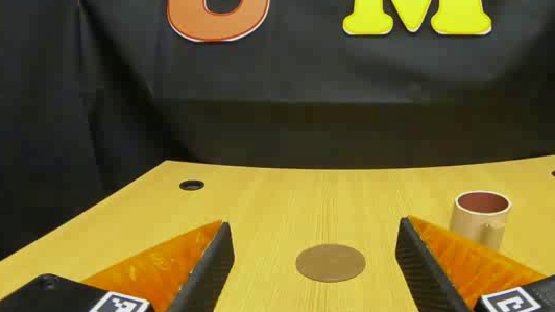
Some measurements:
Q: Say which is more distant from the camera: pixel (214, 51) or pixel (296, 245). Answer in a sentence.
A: My answer is pixel (214, 51).
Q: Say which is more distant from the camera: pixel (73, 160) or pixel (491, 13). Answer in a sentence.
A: My answer is pixel (73, 160).
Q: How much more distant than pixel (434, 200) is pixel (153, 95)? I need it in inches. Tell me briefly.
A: 6.5 in.
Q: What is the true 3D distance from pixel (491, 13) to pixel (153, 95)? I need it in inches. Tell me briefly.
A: Looks like 31.3 in.
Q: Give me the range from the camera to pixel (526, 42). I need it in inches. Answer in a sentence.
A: Its depth is about 21.8 in.
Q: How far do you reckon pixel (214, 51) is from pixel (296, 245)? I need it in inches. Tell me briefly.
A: Around 18.8 in.
